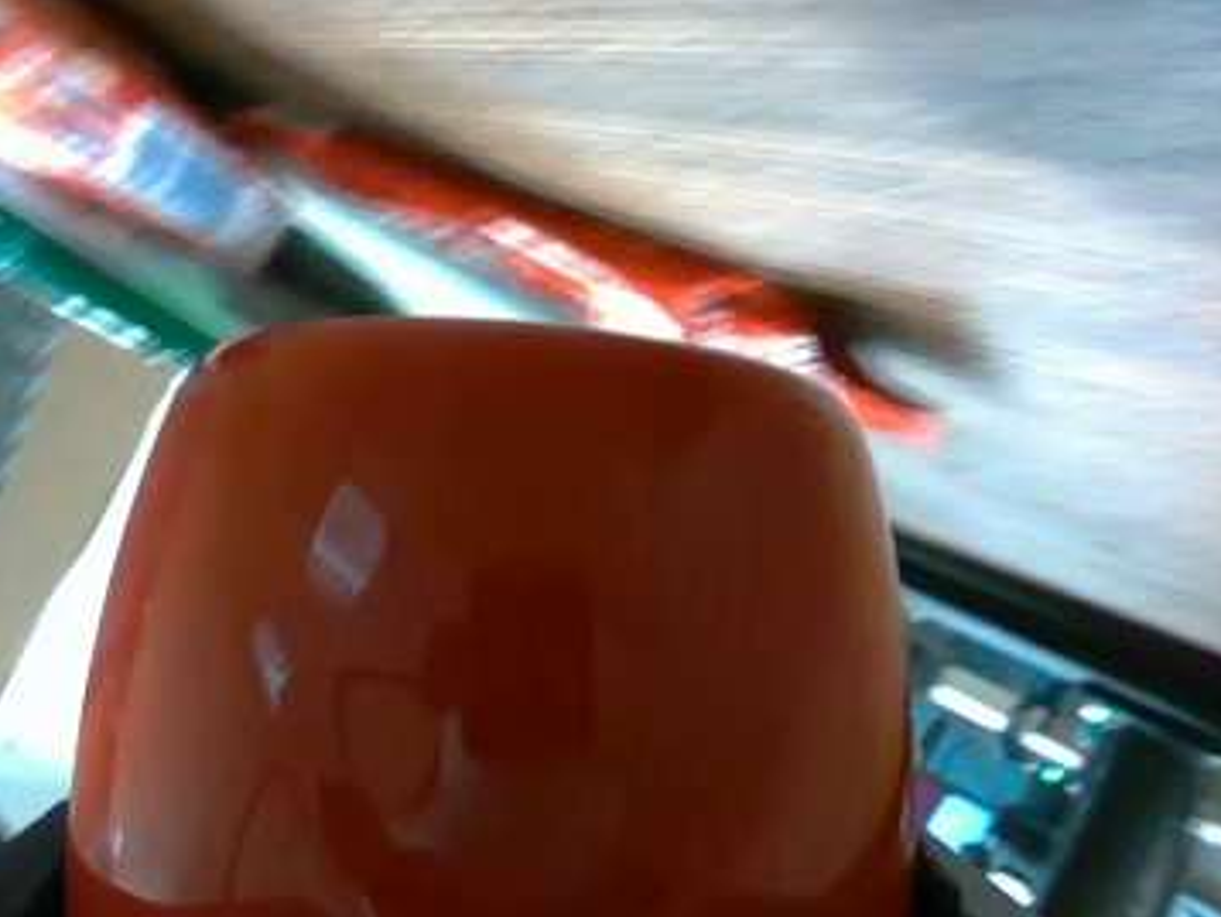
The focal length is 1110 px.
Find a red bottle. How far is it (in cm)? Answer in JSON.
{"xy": [494, 785], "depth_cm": 6.8}
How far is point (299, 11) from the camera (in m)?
0.160
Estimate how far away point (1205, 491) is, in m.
0.166
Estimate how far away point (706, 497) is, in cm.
7.3
